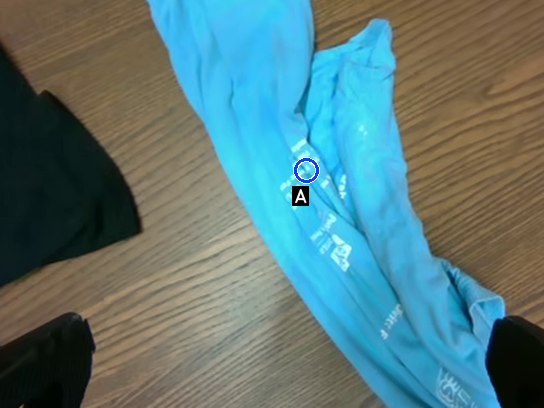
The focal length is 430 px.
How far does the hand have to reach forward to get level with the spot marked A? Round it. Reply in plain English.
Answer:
25 cm in the pointing direction.
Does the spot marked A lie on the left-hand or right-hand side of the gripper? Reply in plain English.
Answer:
It's right for the spot marked A.
